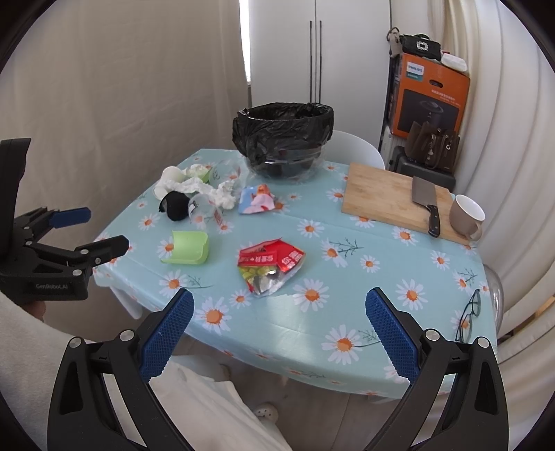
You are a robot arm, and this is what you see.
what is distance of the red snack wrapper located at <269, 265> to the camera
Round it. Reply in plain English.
Looking through the camera, the red snack wrapper located at <269, 265> is about 36 cm away.
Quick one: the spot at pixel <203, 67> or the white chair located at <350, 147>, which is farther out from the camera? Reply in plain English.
Between the spot at pixel <203, 67> and the white chair located at <350, 147>, the one that lies farther from the camera is the spot at pixel <203, 67>.
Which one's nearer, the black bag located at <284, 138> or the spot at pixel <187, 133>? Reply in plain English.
Of the black bag located at <284, 138> and the spot at pixel <187, 133>, the shallower in depth is the black bag located at <284, 138>.
